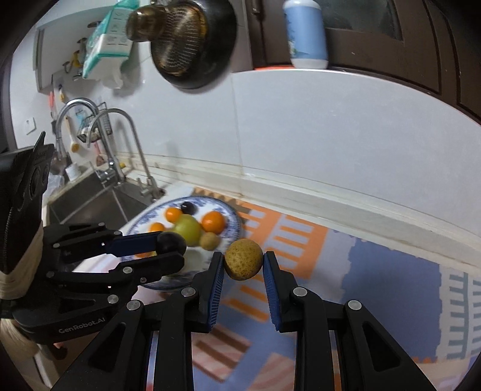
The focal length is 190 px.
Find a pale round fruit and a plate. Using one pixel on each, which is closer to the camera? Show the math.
Pale round fruit: at (244, 255), depth ≈ 11.4 cm
Plate: at (197, 258), depth ≈ 26.5 cm
Comparison: 11.4 < 26.5
Answer: pale round fruit
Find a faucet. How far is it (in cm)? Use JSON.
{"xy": [151, 189], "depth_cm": 43.1}
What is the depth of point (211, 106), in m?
0.323
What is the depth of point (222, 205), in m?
0.353
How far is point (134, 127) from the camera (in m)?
0.340
